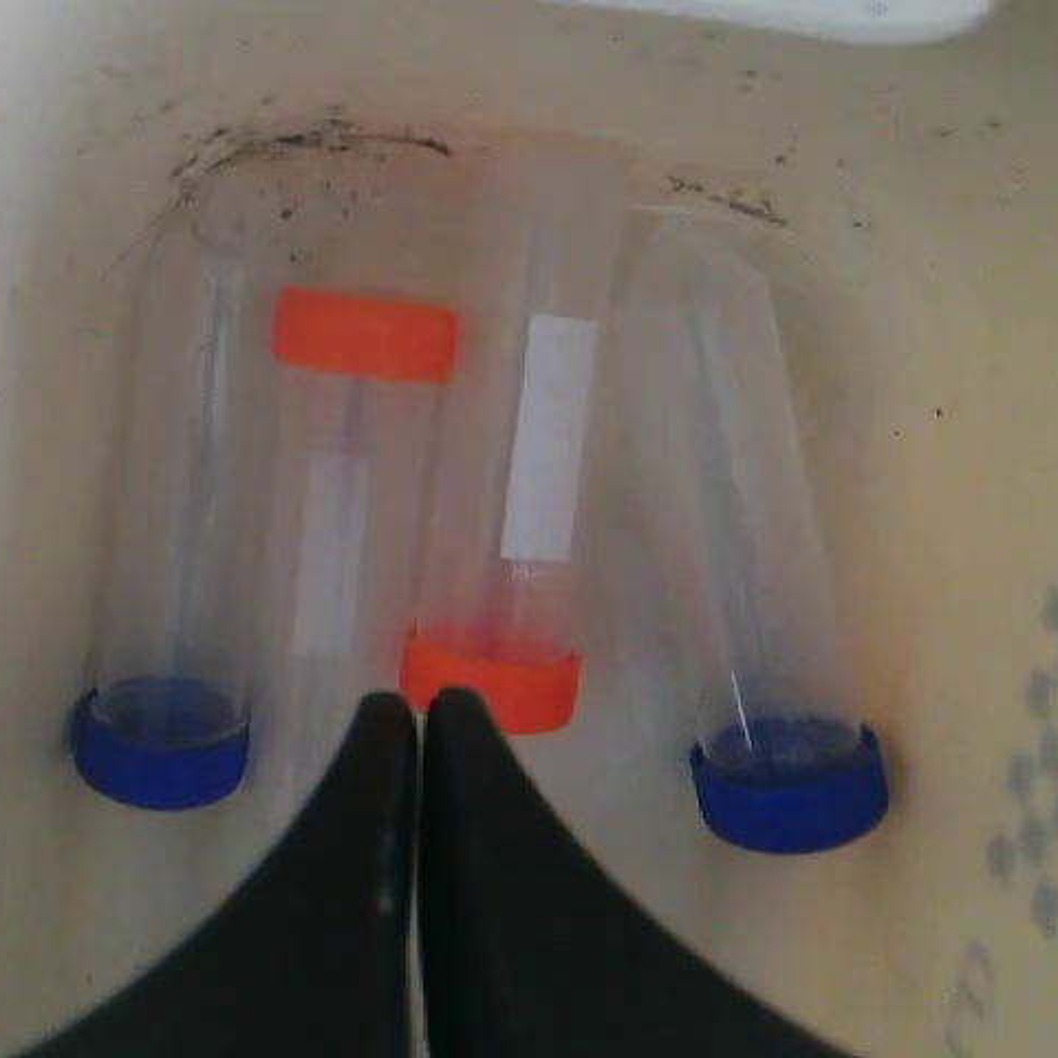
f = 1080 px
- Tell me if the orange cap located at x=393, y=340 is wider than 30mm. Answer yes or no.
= No.
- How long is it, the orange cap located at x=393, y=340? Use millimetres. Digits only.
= 34
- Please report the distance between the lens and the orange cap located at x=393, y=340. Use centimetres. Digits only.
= 19.8
